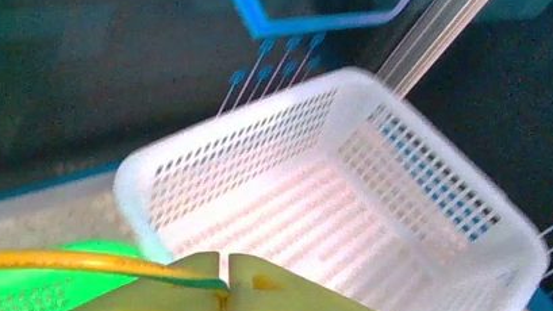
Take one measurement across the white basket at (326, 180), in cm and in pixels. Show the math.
Actual span: about 33.8 cm
Opposite edges: (179, 132), (538, 280)
Span in pixels = sqrt((538 - 179)^2 + (280 - 132)^2) = 388 px
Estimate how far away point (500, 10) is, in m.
0.607
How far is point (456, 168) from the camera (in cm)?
53.4
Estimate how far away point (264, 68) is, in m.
0.548
